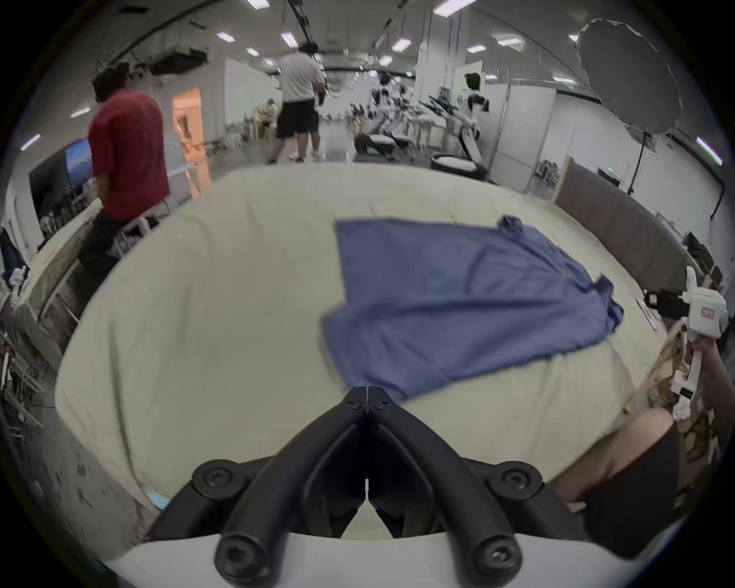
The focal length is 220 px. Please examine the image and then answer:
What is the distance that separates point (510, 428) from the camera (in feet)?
0.58

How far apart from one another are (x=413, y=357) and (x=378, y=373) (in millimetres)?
44

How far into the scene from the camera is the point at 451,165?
2.20 m

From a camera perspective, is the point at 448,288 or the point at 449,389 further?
the point at 448,288

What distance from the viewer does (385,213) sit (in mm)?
499

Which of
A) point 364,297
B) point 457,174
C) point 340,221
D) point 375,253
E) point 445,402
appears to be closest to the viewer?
point 445,402

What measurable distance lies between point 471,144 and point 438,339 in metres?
2.93

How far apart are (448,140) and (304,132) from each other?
12.042ft

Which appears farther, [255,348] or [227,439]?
[255,348]

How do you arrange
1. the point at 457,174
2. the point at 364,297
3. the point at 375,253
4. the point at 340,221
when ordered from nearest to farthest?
1. the point at 364,297
2. the point at 375,253
3. the point at 340,221
4. the point at 457,174

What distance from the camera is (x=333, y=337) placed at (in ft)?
0.80

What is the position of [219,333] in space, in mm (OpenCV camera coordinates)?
(-188, 49, 231)

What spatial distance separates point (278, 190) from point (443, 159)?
2454mm

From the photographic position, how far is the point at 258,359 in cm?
21.6

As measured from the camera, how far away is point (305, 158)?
257.2 cm

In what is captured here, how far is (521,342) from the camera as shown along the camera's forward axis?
255 millimetres

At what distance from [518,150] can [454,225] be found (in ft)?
10.30

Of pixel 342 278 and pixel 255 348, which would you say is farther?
pixel 342 278

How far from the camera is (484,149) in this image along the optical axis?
2860 mm

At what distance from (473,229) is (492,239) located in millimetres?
56

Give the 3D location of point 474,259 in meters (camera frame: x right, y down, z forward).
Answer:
(0.208, -0.069, 0.391)

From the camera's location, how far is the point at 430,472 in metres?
0.06

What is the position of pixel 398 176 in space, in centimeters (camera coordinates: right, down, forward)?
(12.1, -47.2, 78.1)
